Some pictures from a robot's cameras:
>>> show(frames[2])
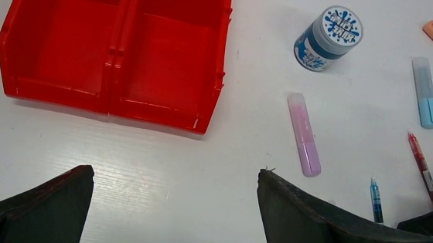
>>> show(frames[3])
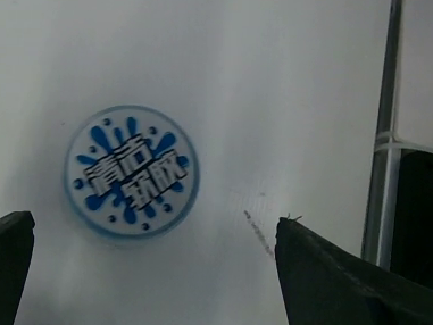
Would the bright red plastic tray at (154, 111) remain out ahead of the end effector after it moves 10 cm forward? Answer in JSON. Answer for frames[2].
{"estimate": true}
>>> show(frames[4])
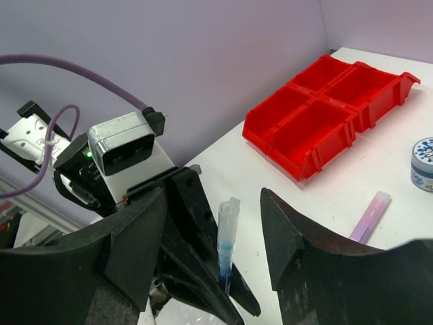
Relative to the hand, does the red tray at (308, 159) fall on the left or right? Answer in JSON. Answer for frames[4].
{"estimate": "right"}
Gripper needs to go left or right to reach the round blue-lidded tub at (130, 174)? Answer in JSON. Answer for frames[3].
{"estimate": "left"}
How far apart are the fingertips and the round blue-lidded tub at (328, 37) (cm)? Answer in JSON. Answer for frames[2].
{"estimate_cm": 34.3}
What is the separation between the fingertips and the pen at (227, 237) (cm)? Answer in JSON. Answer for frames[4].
{"estimate_cm": 3.2}
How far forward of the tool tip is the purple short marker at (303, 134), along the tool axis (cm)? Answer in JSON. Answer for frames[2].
{"estimate_cm": 18.9}
